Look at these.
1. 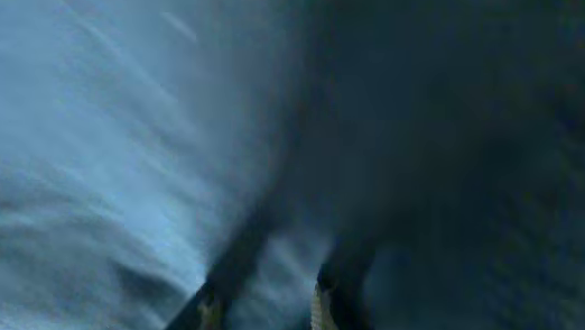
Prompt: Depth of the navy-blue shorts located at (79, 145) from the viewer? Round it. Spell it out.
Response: nine centimetres

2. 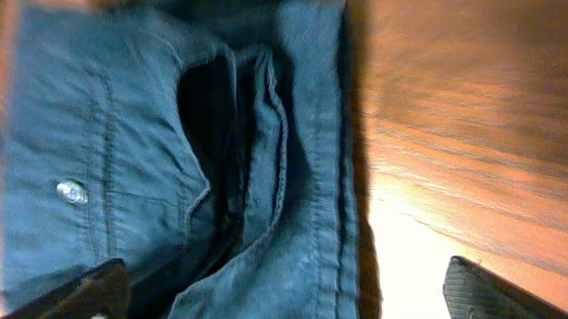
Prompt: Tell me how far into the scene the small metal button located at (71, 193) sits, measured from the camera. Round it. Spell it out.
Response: twenty-two centimetres

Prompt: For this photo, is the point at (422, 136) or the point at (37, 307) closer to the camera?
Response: the point at (37, 307)

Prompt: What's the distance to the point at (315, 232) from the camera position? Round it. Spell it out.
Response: seventeen centimetres

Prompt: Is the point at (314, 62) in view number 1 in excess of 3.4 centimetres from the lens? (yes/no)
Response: yes

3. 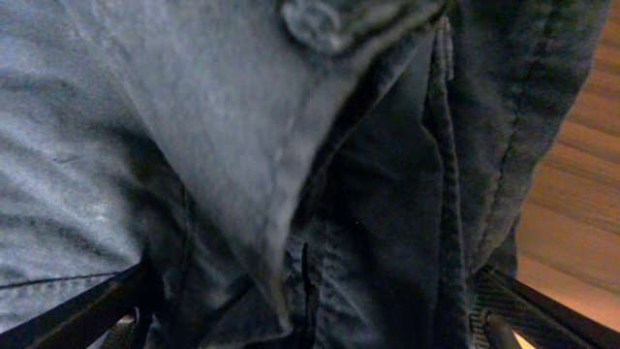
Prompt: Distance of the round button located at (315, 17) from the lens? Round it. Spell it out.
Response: seven centimetres

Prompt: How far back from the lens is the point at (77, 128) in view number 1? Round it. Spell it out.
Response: nine centimetres

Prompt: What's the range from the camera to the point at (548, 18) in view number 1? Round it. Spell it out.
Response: seven centimetres

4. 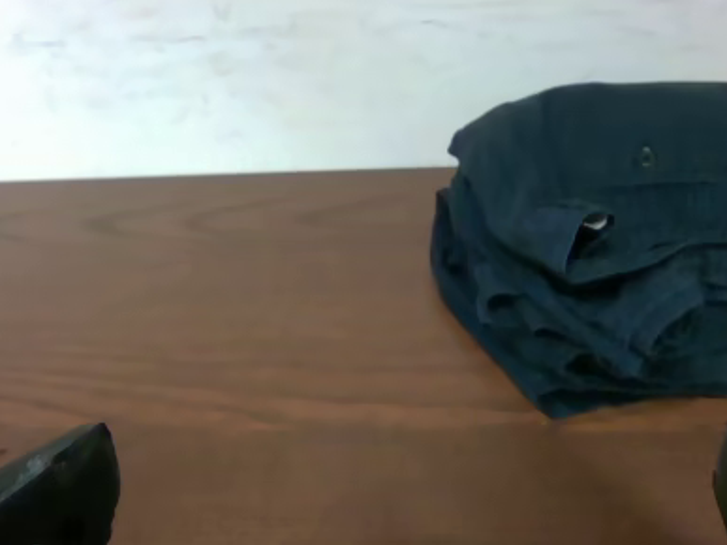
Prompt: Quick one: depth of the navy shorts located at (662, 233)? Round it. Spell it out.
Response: thirty-four centimetres

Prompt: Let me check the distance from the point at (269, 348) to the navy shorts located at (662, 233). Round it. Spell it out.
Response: twenty-five centimetres

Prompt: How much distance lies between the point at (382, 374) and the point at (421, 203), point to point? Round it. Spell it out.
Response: twenty-two centimetres

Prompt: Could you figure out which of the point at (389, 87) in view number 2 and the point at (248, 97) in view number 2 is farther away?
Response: the point at (248, 97) in view number 2

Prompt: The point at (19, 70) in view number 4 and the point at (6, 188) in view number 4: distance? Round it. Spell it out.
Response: thirteen centimetres

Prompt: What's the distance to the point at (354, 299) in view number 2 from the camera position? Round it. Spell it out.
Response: sixteen centimetres

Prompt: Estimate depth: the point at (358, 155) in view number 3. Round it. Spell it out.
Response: eight centimetres

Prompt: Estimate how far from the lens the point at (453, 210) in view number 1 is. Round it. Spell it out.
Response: nine centimetres

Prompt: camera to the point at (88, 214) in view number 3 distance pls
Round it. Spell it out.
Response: nine centimetres

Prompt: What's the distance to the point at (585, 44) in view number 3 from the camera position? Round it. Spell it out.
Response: seven centimetres

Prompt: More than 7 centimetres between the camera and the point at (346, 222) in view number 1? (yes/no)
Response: yes

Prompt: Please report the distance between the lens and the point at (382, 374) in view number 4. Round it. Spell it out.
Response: thirty-six centimetres

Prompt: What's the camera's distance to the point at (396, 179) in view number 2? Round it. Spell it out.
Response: fifteen centimetres

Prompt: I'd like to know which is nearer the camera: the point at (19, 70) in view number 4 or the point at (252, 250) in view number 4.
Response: the point at (252, 250) in view number 4

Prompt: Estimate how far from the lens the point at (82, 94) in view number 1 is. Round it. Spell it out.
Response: nine centimetres

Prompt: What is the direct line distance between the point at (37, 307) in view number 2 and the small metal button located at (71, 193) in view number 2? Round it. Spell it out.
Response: eighteen centimetres

